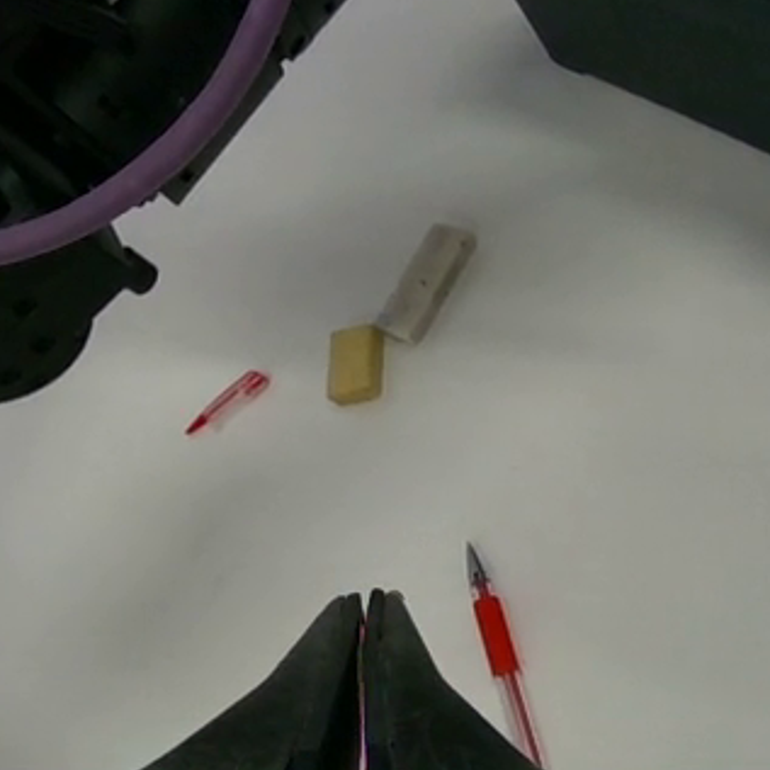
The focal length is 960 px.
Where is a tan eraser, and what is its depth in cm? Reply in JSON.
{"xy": [353, 346], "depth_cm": 42.7}
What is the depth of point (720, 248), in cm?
36.6
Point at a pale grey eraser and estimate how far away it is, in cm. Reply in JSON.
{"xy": [406, 316], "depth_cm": 41.8}
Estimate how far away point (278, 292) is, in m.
0.479
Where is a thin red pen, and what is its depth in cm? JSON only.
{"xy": [487, 608], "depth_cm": 35.8}
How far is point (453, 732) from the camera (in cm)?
9.3
